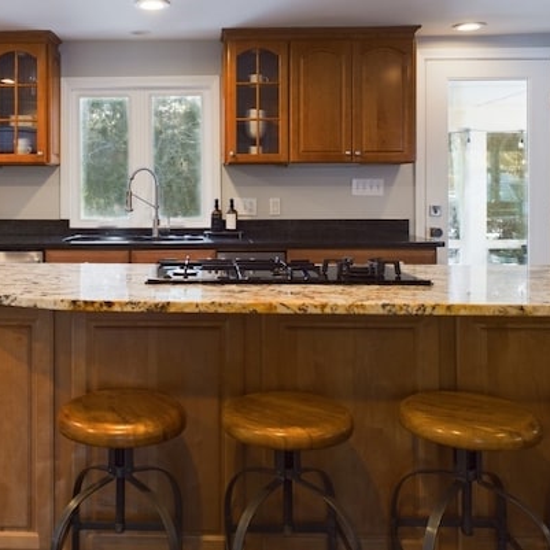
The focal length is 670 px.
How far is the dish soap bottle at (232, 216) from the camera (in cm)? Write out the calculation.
Edge pixels: (231, 198), (231, 230)
True span ≈ 21.7 cm
Apparent span = 230 - 198 = 32 px
Depth = focal length * true span / apparent span = 670 * 21.7 / 32 = 454.3 cm
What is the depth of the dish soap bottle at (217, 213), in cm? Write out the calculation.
Edge pixels: (218, 198), (217, 232)
True span ≈ 22.5 cm
Apparent span = sqrt((218 - 217)^2 + (232 - 198)^2) = 34 px
Depth = focal length * true span / apparent span = 670 * 22.5 / 34 = 443.4 cm
